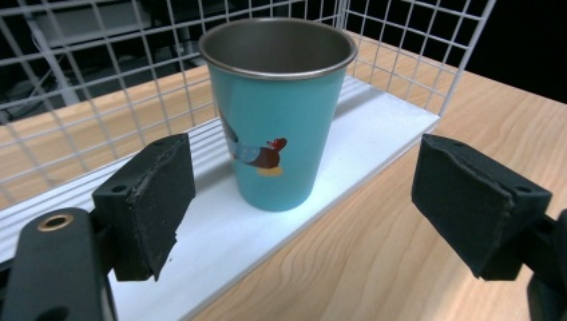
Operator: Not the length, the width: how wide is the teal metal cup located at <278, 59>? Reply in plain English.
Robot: About 68 mm across.
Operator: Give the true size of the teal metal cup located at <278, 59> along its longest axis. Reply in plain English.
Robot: Roughly 114 mm at its longest.
